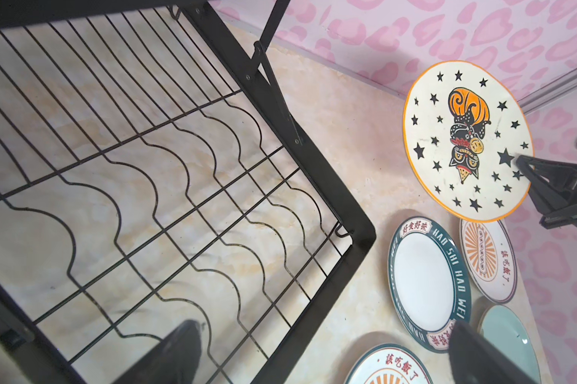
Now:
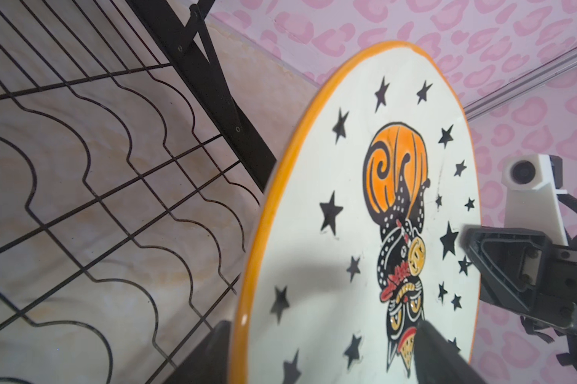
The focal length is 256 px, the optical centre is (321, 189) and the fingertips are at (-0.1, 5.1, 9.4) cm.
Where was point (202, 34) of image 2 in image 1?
[264, 64]
